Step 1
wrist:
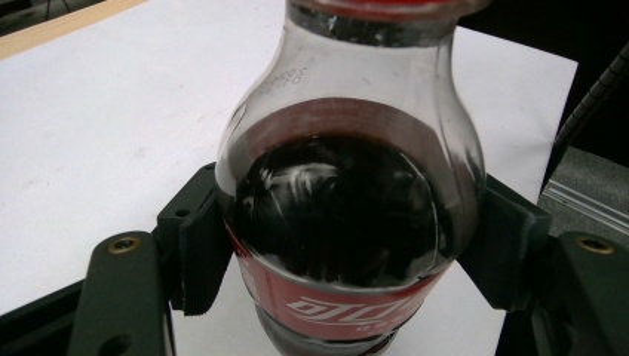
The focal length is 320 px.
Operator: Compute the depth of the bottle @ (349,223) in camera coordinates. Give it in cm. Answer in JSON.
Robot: {"value_cm": 6.7}
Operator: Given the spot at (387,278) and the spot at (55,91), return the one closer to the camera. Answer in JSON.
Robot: {"value": "spot at (387,278)"}
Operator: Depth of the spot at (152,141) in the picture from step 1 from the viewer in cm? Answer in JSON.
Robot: {"value_cm": 26.7}
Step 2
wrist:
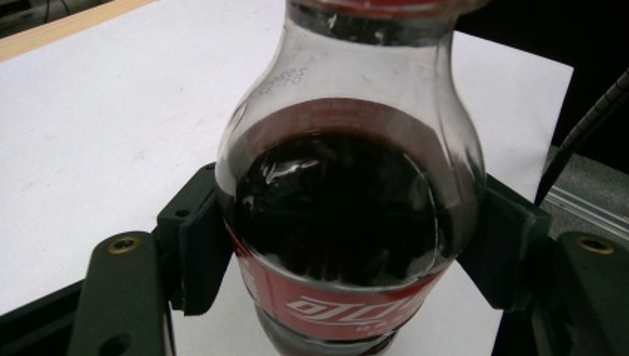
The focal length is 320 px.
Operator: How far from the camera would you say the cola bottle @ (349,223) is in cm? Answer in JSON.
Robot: {"value_cm": 6.8}
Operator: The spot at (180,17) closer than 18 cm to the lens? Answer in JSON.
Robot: {"value": false}
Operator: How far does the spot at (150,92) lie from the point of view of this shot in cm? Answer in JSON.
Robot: {"value_cm": 31.0}
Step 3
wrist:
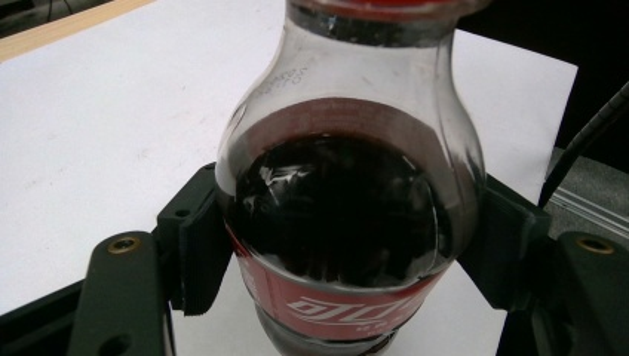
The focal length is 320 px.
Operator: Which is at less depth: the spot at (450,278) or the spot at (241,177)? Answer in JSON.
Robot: {"value": "spot at (241,177)"}
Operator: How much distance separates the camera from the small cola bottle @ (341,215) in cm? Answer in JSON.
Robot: {"value_cm": 6.8}
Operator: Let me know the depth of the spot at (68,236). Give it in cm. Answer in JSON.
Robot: {"value_cm": 21.0}
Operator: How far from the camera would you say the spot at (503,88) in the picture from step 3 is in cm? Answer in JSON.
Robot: {"value_cm": 34.2}
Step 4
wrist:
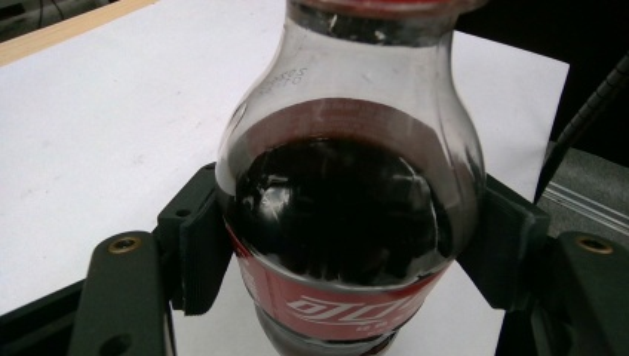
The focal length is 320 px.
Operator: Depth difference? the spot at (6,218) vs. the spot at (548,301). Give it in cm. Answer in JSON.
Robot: {"value_cm": 14.9}
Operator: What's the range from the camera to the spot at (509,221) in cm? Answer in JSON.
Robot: {"value_cm": 7.9}
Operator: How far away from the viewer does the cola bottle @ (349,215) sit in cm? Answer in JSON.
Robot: {"value_cm": 6.7}
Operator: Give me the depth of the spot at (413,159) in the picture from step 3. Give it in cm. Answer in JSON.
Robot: {"value_cm": 6.8}
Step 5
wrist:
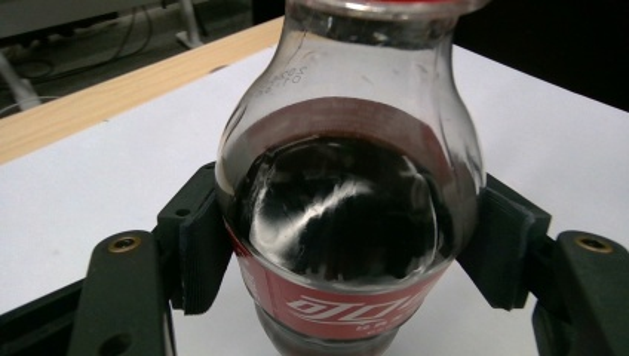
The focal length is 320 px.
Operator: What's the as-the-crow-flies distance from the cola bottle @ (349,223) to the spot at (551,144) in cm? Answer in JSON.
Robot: {"value_cm": 33.0}
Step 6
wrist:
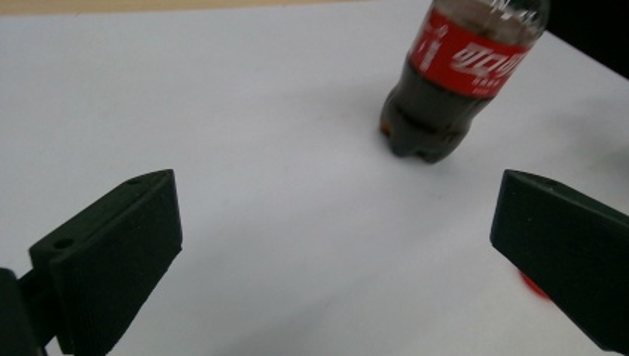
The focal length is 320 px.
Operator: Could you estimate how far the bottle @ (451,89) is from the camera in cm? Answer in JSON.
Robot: {"value_cm": 19.5}
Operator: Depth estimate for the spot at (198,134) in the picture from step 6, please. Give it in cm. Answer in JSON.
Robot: {"value_cm": 21.4}
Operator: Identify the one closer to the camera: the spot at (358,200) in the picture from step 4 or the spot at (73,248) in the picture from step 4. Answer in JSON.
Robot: {"value": "spot at (358,200) in the picture from step 4"}
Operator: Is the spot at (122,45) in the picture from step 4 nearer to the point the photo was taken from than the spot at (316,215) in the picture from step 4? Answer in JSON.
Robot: {"value": false}
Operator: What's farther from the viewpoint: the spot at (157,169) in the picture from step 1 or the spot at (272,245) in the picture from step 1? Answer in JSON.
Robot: {"value": "spot at (157,169) in the picture from step 1"}
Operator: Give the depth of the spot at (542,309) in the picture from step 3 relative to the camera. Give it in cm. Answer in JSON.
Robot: {"value_cm": 7.2}
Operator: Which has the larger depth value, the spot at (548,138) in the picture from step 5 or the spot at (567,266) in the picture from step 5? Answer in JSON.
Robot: {"value": "spot at (548,138) in the picture from step 5"}
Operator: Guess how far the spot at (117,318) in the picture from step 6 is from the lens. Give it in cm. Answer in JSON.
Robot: {"value_cm": 6.6}
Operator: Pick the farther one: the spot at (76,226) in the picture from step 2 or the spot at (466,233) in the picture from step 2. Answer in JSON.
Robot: {"value": "spot at (76,226) in the picture from step 2"}
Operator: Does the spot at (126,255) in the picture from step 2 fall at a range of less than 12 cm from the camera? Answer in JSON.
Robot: {"value": true}
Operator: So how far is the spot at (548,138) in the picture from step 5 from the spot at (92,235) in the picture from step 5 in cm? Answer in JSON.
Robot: {"value_cm": 40.0}
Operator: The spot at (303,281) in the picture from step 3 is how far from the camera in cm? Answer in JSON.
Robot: {"value_cm": 7.2}
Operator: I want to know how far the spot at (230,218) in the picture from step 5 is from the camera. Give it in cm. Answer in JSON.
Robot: {"value_cm": 7.9}
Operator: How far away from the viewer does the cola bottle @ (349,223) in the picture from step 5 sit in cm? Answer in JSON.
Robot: {"value_cm": 6.8}
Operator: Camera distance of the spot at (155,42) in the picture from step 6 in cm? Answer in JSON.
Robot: {"value_cm": 26.8}
